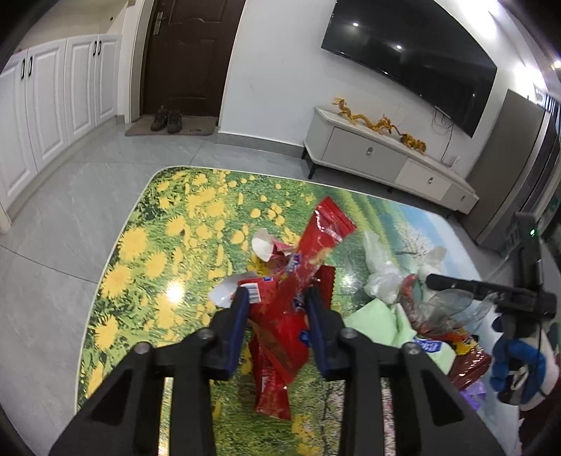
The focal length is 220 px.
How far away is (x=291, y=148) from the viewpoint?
4.745 ft

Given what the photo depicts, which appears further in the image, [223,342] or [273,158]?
[273,158]

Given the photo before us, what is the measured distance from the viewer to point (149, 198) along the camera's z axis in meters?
0.221

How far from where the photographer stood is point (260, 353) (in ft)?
0.357

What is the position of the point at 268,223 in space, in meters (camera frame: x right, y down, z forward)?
(-0.010, -0.014, 0.238)

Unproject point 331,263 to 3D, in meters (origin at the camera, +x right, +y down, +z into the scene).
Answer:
(0.056, 0.028, 0.219)

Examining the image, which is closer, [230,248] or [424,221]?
[230,248]

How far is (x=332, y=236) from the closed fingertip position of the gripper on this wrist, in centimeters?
4.8

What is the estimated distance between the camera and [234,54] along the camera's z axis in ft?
3.144

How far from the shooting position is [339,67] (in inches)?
40.19

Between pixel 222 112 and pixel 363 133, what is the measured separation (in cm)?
92.9

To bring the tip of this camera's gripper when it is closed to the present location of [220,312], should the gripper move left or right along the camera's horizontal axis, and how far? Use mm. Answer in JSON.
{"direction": "left", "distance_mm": 26}

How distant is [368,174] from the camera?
1.295m

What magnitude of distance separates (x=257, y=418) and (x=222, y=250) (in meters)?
0.148

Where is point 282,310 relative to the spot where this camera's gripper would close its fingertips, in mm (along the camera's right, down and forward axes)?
(3, 3, -26)

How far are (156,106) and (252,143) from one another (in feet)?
3.939

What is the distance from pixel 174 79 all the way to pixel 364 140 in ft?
5.696

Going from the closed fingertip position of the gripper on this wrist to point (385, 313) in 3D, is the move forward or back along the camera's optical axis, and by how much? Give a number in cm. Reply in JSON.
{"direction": "forward", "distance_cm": 2.4}

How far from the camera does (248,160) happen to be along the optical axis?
130.4cm

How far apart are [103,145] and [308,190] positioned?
67.25 inches

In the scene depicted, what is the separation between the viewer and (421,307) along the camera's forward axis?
0.157 m

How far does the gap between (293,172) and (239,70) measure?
0.774m

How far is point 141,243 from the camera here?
178 mm

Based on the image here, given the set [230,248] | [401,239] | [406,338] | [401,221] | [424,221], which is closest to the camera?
[406,338]

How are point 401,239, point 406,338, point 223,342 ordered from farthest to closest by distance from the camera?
1. point 401,239
2. point 406,338
3. point 223,342

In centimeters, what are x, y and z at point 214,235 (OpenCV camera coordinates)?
(-6.3, -0.1, 20.8)
